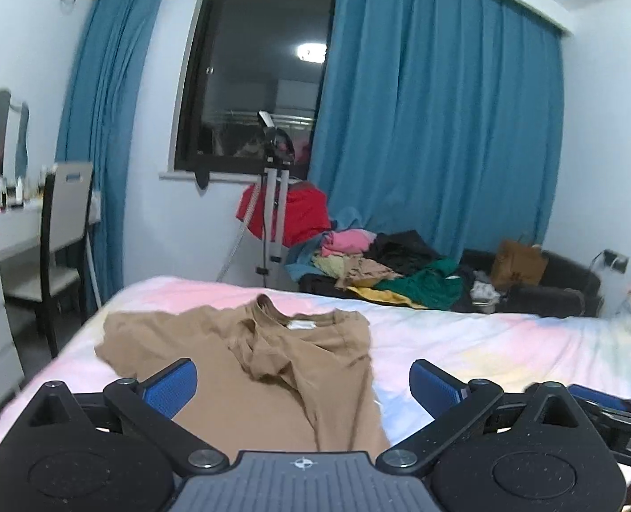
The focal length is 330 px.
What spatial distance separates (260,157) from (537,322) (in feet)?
4.942

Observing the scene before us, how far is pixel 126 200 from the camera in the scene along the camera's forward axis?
1.630 m

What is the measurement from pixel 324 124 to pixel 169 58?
964 millimetres

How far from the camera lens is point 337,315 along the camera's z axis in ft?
2.107

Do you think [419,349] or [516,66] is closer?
[419,349]

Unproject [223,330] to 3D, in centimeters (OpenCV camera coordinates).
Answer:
(-15.4, 12.3, 53.1)

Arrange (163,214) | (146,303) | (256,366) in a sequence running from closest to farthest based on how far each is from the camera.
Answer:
(256,366) < (146,303) < (163,214)

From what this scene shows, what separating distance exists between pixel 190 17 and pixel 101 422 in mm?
2052

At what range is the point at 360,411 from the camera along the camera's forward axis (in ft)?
1.315

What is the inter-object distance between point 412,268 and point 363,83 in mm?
954

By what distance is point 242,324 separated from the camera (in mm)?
539

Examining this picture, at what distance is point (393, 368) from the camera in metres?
0.529

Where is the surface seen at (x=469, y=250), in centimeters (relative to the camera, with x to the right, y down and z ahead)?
(88.1, -4.4, 175.8)

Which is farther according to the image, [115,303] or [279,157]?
[279,157]

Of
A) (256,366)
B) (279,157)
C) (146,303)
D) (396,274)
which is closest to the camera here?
(256,366)

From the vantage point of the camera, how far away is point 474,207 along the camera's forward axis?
1.714 meters

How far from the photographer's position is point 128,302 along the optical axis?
22.77 inches

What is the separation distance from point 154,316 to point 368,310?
1.498 ft

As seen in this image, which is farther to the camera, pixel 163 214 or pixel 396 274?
pixel 163 214

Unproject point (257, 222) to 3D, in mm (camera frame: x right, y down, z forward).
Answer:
(-240, -144, 1371)

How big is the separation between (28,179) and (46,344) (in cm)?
83.6

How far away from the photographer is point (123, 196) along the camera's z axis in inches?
62.77

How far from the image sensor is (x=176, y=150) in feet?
5.439
